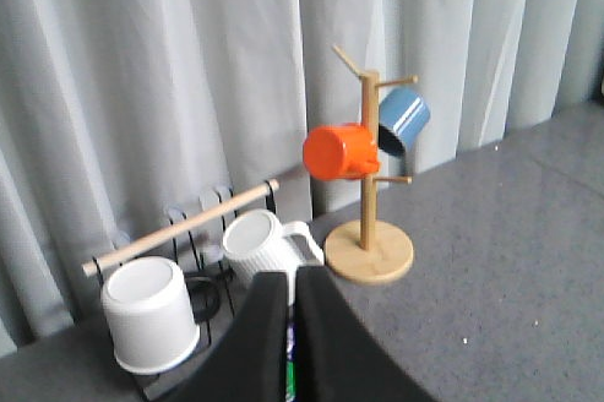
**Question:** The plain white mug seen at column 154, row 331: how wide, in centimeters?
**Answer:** around 8.6 cm

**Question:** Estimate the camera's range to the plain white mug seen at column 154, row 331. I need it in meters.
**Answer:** around 0.632 m

